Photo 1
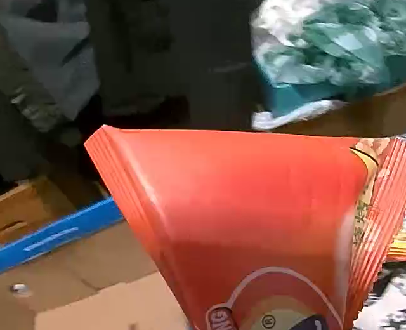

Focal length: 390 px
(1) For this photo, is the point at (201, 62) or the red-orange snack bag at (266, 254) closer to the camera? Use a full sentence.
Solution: Of the point at (201, 62) and the red-orange snack bag at (266, 254), the camera is closer to the red-orange snack bag at (266, 254).
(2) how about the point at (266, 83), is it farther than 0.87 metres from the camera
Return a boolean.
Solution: false
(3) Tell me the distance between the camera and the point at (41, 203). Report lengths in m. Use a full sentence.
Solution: In camera coordinates, the point at (41, 203) has a depth of 0.837 metres.
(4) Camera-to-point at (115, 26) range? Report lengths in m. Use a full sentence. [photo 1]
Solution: The camera sees the point at (115, 26) at a depth of 0.556 metres.
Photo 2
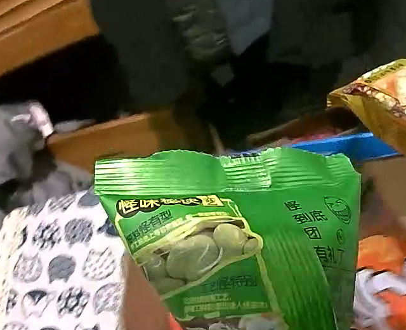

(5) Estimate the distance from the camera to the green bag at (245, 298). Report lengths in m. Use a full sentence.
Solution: The range from the camera to the green bag at (245, 298) is 0.080 metres.
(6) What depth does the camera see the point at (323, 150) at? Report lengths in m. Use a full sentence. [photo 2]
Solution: Relative to the camera, the point at (323, 150) sits at a depth of 0.269 metres.
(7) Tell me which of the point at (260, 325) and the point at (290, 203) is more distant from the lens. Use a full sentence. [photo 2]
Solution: Comparing the point at (260, 325) with the point at (290, 203), the object at greater depth is the point at (290, 203).
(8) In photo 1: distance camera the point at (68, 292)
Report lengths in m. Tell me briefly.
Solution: The depth of the point at (68, 292) is 0.369 metres.
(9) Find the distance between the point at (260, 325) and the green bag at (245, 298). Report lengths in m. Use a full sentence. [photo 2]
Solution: A string stretched from the point at (260, 325) to the green bag at (245, 298) would measure 0.007 metres.
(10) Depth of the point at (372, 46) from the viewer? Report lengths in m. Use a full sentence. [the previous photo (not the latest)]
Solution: The point at (372, 46) has a depth from the camera of 0.432 metres.
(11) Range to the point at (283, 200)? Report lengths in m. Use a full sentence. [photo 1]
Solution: The camera is separated from the point at (283, 200) by 0.085 metres.
